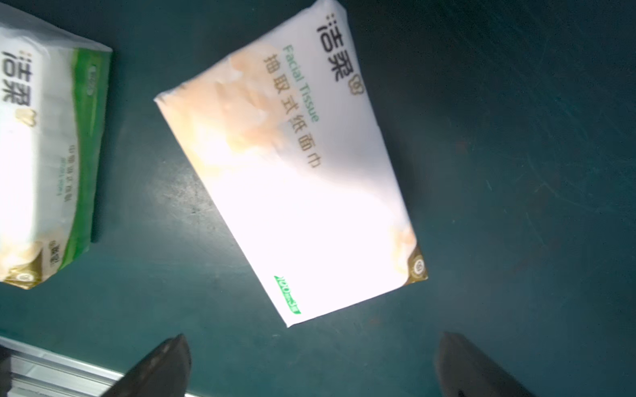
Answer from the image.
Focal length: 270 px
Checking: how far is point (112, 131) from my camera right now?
Estimated at 17.2 centimetres.
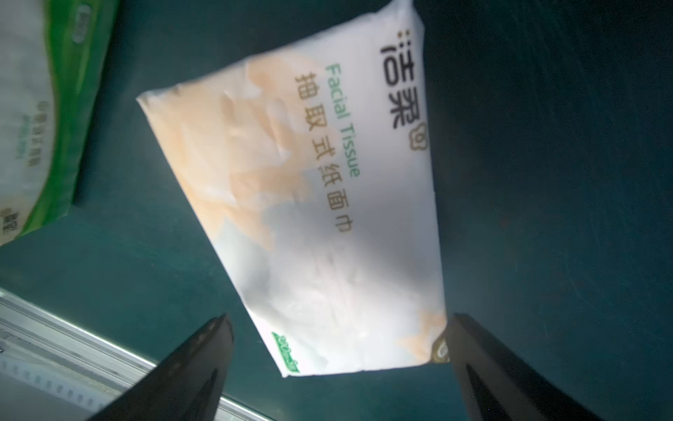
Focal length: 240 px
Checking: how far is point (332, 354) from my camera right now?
Estimated at 10.7 centimetres.
